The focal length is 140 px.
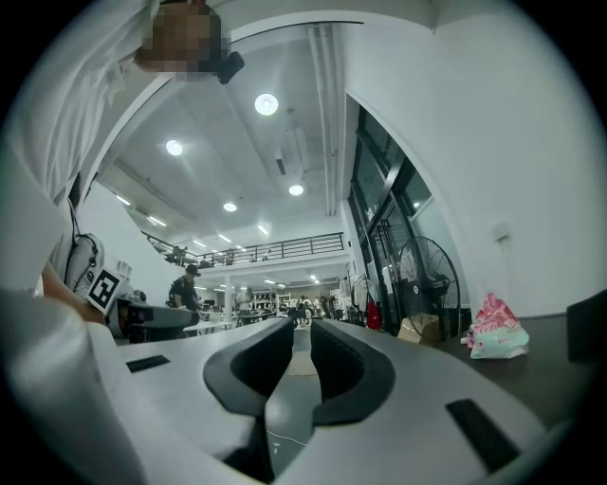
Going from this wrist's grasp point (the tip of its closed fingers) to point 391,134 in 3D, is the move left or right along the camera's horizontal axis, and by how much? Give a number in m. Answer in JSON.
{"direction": "right", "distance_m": 1.027}

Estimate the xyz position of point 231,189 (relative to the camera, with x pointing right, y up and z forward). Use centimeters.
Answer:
(-275.6, 222.6, 496.1)

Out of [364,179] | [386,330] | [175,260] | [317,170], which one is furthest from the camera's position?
[175,260]

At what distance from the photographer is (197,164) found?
3.747m

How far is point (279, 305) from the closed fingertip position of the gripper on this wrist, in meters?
6.196

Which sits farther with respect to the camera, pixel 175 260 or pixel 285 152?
pixel 175 260

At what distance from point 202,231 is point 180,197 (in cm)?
218.0

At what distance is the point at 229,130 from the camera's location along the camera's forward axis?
120.78 inches

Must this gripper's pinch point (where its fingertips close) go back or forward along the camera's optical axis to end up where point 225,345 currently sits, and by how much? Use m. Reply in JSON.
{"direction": "back", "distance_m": 0.049}

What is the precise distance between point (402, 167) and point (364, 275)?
3.068 m

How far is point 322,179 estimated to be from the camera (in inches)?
197.18

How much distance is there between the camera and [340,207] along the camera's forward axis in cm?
575.9

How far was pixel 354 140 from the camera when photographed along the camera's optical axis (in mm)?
3096

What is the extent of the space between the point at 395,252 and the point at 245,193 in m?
5.387

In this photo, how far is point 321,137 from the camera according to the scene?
358.0cm

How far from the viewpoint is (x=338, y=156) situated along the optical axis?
12.661 feet

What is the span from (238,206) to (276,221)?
6.071ft

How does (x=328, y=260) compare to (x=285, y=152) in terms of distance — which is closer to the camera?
(x=285, y=152)

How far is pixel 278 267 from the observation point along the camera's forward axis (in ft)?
19.265

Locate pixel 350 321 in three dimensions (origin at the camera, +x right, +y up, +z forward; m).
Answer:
(1.316, -2.088, 3.719)

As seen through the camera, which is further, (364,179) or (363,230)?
(363,230)

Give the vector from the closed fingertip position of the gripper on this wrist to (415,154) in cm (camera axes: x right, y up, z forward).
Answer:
(106.0, 93.2, 90.6)

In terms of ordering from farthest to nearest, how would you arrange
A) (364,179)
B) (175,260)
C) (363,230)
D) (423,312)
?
(175,260)
(363,230)
(364,179)
(423,312)

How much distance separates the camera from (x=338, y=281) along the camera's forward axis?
586.3 centimetres

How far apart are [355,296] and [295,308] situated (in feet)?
9.627

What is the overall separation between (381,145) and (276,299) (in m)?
5.961

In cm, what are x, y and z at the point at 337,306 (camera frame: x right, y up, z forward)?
(121.4, -214.2, 498.6)
